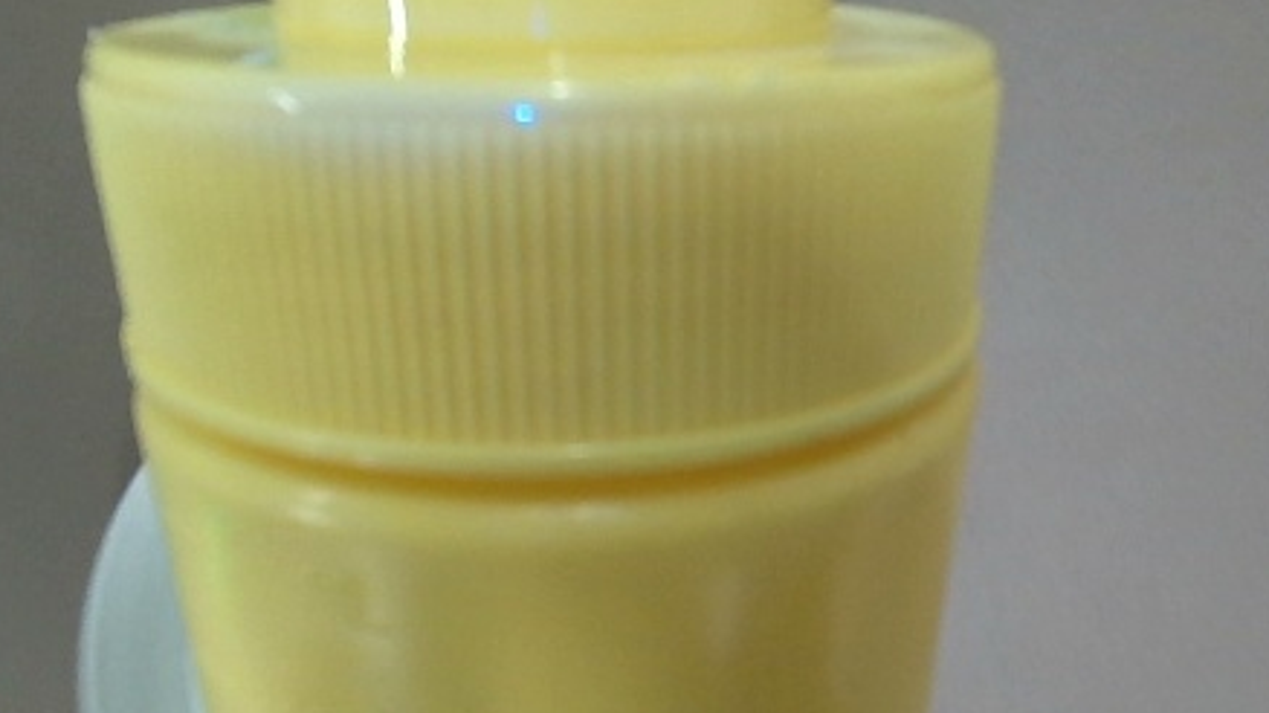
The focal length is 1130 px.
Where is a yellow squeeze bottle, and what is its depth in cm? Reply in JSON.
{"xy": [543, 239], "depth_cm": 6.4}
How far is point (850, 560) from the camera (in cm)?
8.5
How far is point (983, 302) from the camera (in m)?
0.284
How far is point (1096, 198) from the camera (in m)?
0.279
